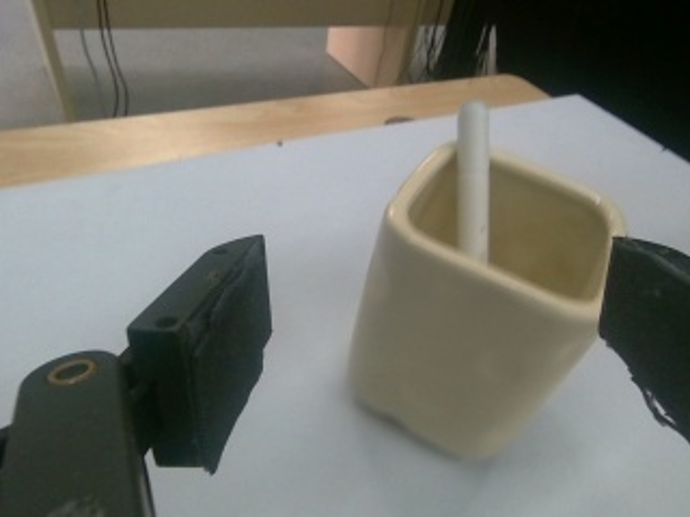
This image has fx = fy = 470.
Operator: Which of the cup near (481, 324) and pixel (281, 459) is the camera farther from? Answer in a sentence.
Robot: That's pixel (281, 459).
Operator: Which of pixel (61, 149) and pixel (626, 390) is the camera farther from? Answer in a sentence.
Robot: That's pixel (61, 149).
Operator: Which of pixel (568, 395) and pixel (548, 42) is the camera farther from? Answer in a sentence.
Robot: That's pixel (548, 42).
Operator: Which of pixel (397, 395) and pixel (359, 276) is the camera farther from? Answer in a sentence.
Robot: That's pixel (359, 276).
